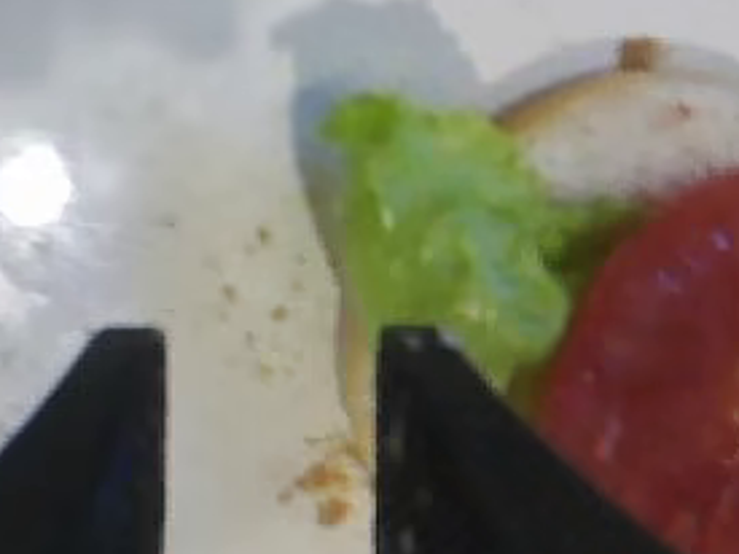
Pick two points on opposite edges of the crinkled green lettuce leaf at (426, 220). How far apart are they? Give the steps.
Physical span ≈ 3.5 cm
Edges: (346, 171), (572, 311)
Apparent span = √((572 - 346)² + (311 - 171)²) = 266 px
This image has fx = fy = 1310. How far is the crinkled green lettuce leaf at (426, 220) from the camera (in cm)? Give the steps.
Distance = focal length × physical span / apparent span = 1310 × 3.5 / 266 = 17.2 cm
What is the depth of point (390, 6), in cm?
18.9
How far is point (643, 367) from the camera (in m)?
0.181
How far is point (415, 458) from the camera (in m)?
0.097
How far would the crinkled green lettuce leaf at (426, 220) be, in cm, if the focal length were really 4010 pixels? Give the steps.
Distance = focal length × physical span / apparent span = 4010 × 3.5 / 266 = 52.8 cm
